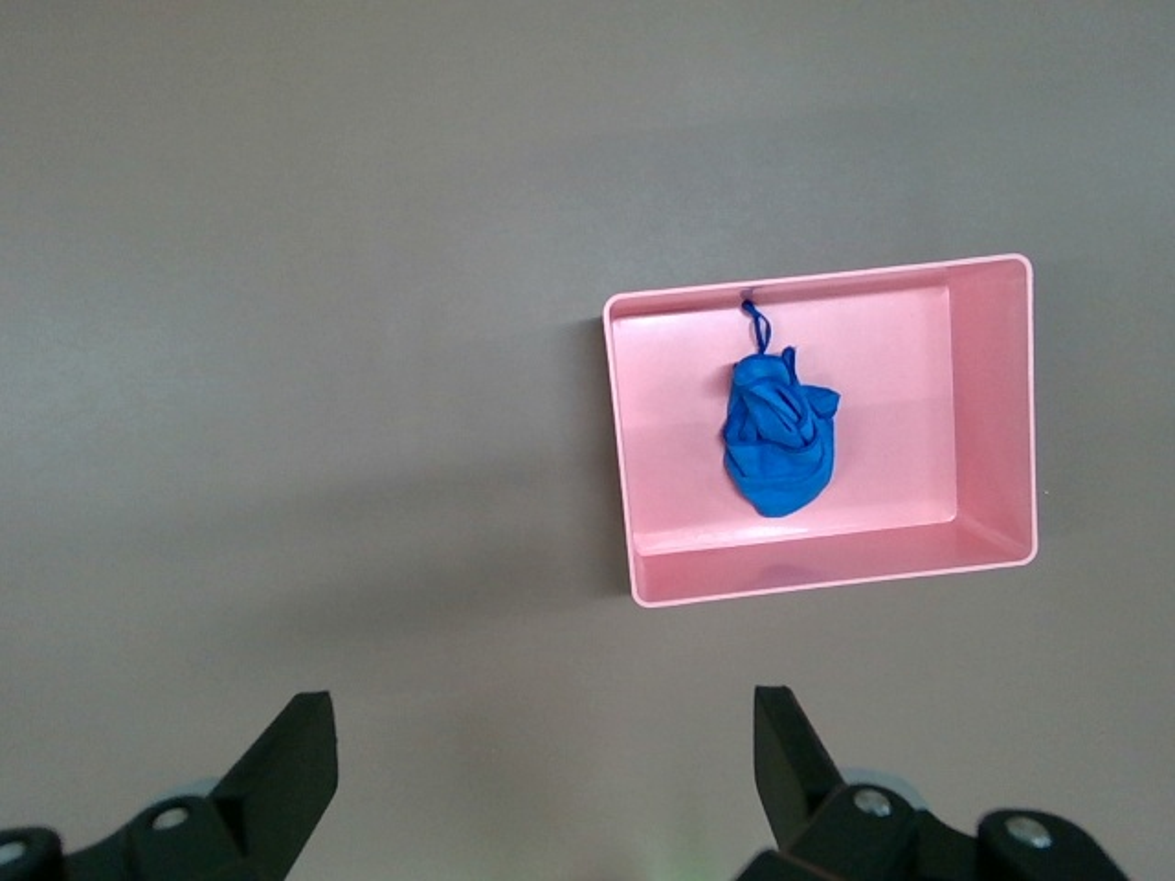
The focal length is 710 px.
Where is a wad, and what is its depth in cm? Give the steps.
Position in the image: (781, 443)
Edges: (767, 517), (793, 350)
Apparent size = √((793 − 767)² + (517 − 350)²) = 169 px
Actual size ≈ 14.7 cm
Depth = focal length × actual size ÷ apparent size = 710 × 14.7 ÷ 169 = 61.8 cm
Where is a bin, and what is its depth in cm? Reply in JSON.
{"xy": [900, 423], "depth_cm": 63.0}
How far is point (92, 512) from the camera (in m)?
0.627
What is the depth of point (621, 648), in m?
0.655
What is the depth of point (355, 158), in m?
0.587
